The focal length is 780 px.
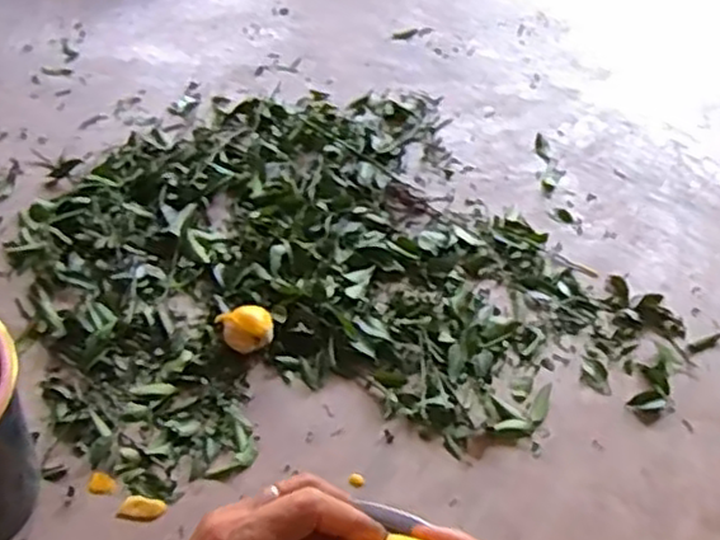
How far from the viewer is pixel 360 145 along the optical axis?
4.439 feet

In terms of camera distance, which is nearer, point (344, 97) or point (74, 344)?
point (74, 344)

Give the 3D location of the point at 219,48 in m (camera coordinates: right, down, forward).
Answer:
(-0.268, -0.415, 1.518)

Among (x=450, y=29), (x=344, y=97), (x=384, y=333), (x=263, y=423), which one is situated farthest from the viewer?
(x=450, y=29)

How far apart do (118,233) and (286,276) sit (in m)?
0.259

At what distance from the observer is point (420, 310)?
1136 mm

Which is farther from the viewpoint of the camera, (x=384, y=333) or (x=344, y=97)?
(x=344, y=97)

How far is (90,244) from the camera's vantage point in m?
1.145

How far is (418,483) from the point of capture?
96.3 cm

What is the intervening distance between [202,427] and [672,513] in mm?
599

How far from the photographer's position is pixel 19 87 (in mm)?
1388

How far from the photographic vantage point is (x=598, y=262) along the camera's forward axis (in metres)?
1.245

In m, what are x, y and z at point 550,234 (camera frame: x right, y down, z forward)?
(0.301, -0.054, 1.265)

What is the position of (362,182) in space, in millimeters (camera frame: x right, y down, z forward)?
(3, -140, 1286)

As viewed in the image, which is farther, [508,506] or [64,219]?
[64,219]

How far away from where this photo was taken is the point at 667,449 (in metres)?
1.031

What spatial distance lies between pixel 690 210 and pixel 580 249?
0.754 ft

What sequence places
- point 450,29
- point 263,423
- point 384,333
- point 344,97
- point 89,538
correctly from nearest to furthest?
point 89,538 → point 263,423 → point 384,333 → point 344,97 → point 450,29

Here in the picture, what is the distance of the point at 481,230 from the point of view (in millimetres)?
1252

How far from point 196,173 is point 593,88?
30.81 inches

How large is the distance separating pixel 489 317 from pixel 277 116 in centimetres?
52.7

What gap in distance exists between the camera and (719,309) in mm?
1205

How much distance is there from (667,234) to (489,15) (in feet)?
2.170
